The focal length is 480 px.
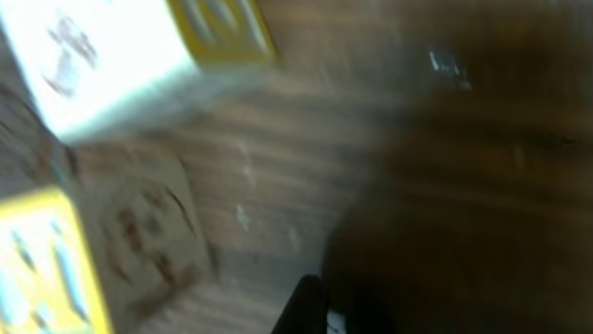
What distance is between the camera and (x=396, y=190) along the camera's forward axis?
93mm

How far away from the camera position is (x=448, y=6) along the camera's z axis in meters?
0.081

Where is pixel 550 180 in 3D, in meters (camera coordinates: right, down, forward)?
(0.045, 0.002, 0.081)

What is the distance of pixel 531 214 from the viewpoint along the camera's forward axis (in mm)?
83

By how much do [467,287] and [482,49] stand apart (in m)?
0.045

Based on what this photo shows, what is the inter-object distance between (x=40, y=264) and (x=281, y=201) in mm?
44

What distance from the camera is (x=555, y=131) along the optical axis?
0.079m

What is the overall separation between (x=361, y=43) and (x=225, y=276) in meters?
0.061

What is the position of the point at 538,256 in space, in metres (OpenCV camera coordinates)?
(0.044, 0.016, 0.084)

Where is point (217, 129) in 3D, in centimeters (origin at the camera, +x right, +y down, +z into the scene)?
(-1.7, -0.8, 10.7)

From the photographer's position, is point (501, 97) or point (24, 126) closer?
point (501, 97)

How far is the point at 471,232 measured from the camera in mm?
88

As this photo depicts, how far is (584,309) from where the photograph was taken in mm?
83

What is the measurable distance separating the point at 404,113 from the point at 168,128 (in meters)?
0.054

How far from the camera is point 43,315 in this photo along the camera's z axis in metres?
0.090

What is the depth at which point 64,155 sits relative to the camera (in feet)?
0.408

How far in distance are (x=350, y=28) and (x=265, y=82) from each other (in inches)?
0.83

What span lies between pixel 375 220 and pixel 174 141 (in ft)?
0.160

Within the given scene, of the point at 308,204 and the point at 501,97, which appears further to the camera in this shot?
the point at 308,204

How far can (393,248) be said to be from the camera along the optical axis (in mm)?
96

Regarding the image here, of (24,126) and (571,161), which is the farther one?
(24,126)
